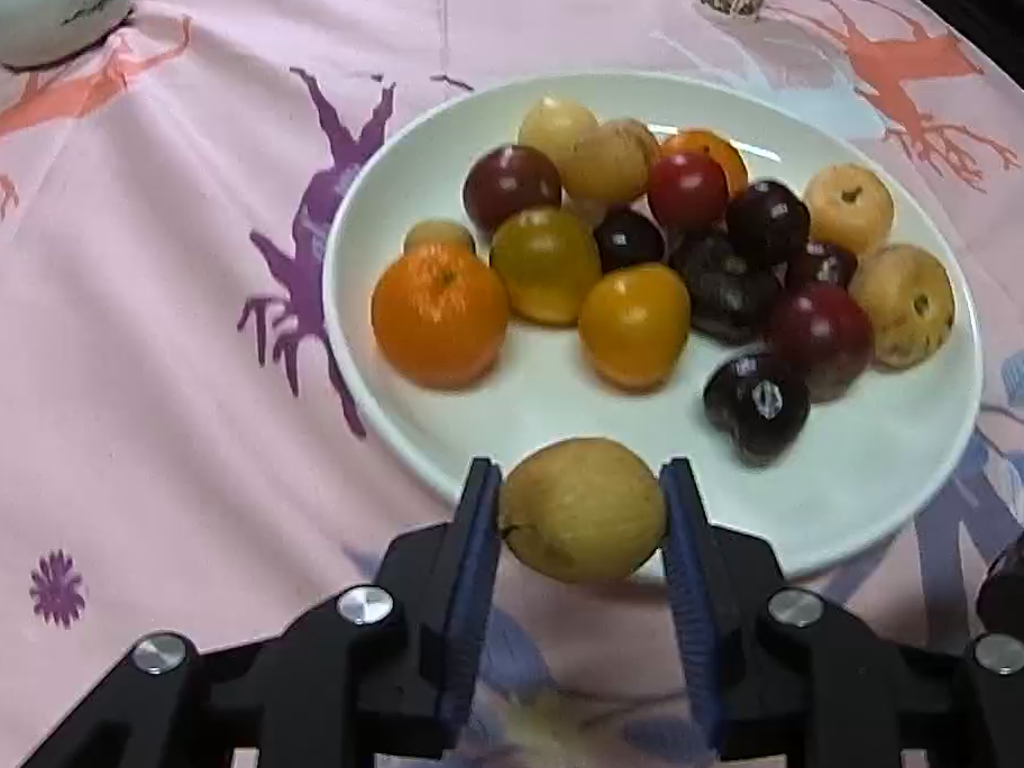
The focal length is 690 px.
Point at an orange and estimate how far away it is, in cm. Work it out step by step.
Position in the image: (439, 314)
Endpoints: (398, 374), (480, 259)
Size in the image = sqrt((480 - 398)^2 + (374 - 259)^2) = 141 px
Real size ≈ 4.6 cm
Depth = focal length * real size / size in the image = 690 * 4.6 / 141 = 22.5 cm
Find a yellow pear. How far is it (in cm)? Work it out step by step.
Position in the image: (583, 509)
Endpoints: (500, 512), (665, 512)
Size in the image = 665 - 500 = 165 px
Real size ≈ 2.7 cm
Depth = focal length * real size / size in the image = 690 * 2.7 / 165 = 11.3 cm
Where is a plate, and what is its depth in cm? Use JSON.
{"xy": [802, 520], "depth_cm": 21.0}
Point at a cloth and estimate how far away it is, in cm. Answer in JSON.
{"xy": [16, 374], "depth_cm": 21.8}
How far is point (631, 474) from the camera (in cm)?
11.0
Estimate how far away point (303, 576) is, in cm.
18.8
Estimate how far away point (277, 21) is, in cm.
42.1
